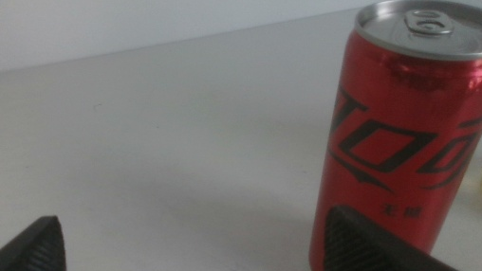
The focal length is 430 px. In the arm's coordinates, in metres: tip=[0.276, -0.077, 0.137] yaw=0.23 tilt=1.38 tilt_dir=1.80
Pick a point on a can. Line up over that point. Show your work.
Can: at (400, 133)
Going straight down, the gripper lands: below the picture
Error right in the picture ≈ 0.078 m
Error up in the picture ≈ 0.051 m
Picture right, in the arm's axes = (cos(yaw), sin(yaw)) = (cos(0.23), sin(0.23)) = (0.974, 0.228)
Picture up, in the arm's axes = (-sin(yaw), cos(yaw)) = (-0.228, 0.974)
Move = error right * picture right + error up * picture up = 0.078 * (0.974, 0.228) + 0.051 * (-0.228, 0.974) = (0.064, 0.067) m
Goal = tip + move = (0.276, -0.077) + (0.064, 0.067) = (0.340, -0.010) m
Distance to move = sqrt(0.064^2 + 0.067^2) = 0.093 m
Lined up already (within 0.02 m)? 0.093 >= 0.02, so no
